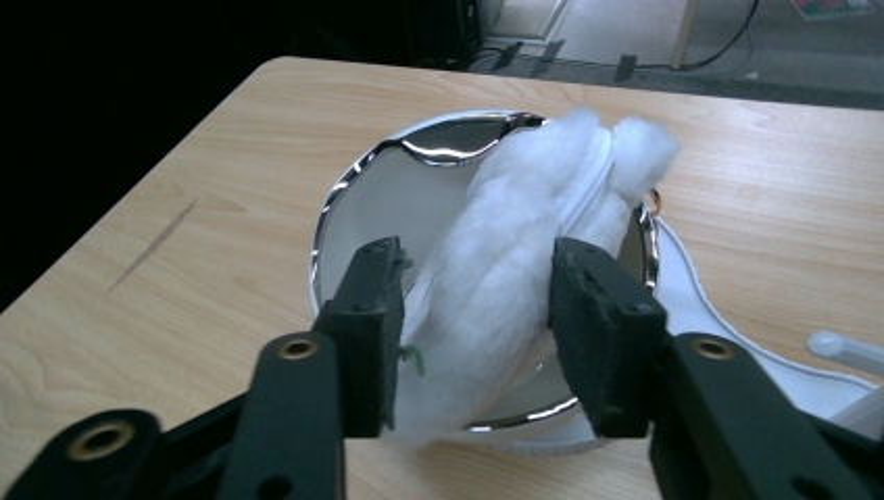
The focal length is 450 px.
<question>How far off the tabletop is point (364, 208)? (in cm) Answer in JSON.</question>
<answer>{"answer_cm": 9.0}</answer>
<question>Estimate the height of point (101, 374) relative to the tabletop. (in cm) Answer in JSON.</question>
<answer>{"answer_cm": 0.0}</answer>
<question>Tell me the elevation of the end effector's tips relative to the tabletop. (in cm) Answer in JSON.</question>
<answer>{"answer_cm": 13.1}</answer>
